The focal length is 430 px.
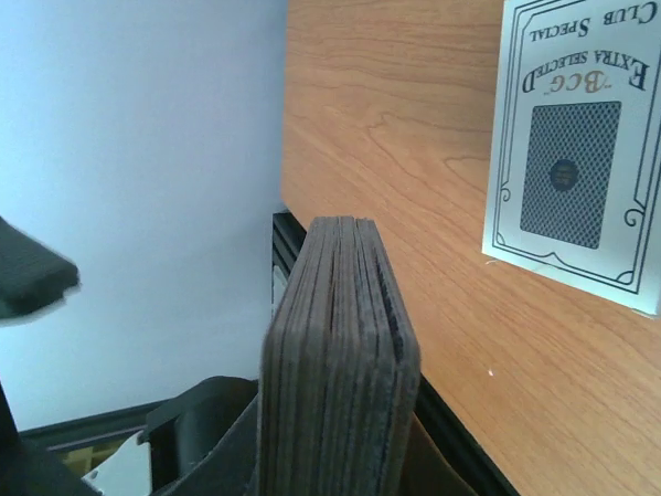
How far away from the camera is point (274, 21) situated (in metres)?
0.451

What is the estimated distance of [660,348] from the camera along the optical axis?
0.417 feet

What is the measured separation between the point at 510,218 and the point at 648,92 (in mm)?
55

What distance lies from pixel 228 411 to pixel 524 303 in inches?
7.29

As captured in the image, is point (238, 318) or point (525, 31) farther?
point (238, 318)

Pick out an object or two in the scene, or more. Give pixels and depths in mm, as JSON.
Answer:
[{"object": "deck", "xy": [340, 362], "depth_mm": 45}]

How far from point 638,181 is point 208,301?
1.746 feet

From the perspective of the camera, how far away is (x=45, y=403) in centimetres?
55.6

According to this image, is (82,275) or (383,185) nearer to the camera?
(383,185)

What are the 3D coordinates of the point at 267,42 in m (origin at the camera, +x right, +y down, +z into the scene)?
(-0.067, -0.218, 0.458)

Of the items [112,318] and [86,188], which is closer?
[86,188]

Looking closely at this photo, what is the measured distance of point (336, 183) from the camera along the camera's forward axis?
342 mm

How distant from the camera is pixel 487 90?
0.181 metres

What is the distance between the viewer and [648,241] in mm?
109

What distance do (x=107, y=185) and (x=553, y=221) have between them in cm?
45.6

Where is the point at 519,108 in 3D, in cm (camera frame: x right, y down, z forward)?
(6.2, -4.6, 14.1)

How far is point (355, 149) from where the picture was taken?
0.990 feet

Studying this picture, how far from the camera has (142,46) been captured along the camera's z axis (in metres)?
0.418
